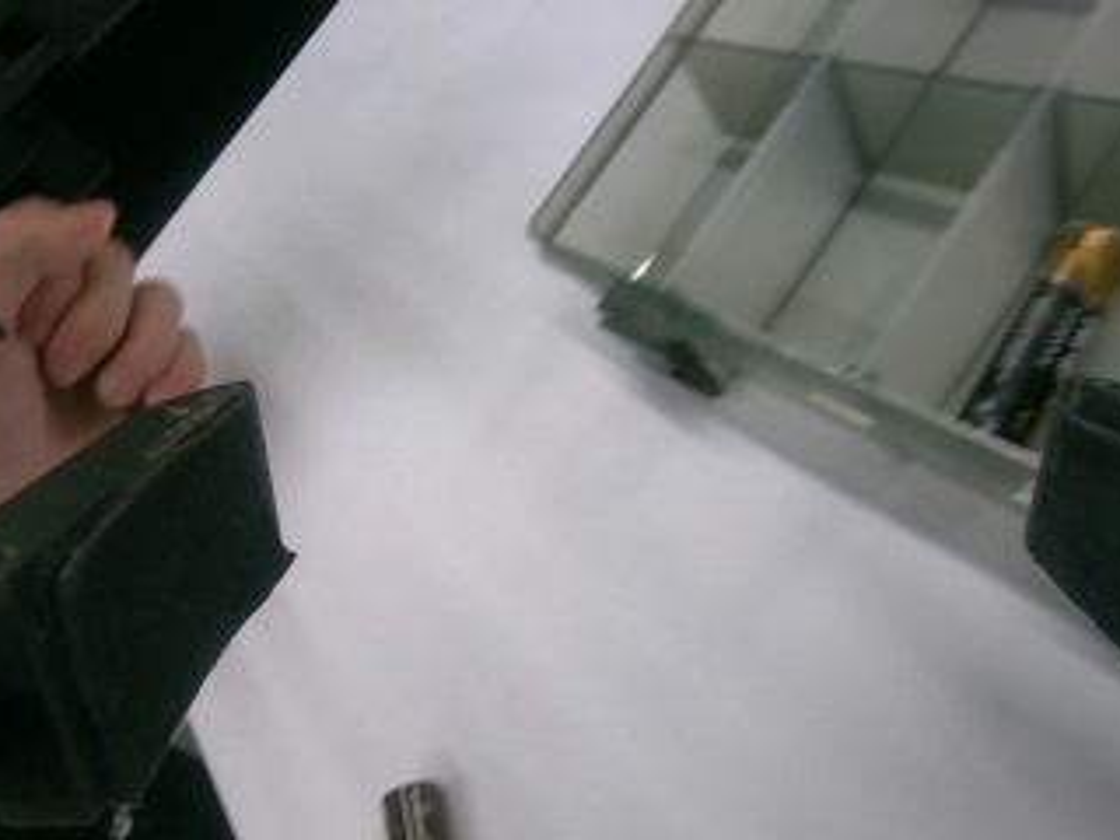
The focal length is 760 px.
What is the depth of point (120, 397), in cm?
25.7
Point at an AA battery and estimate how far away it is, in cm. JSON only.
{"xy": [1086, 267], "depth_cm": 14.8}
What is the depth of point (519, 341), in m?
0.24
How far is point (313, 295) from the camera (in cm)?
31.5
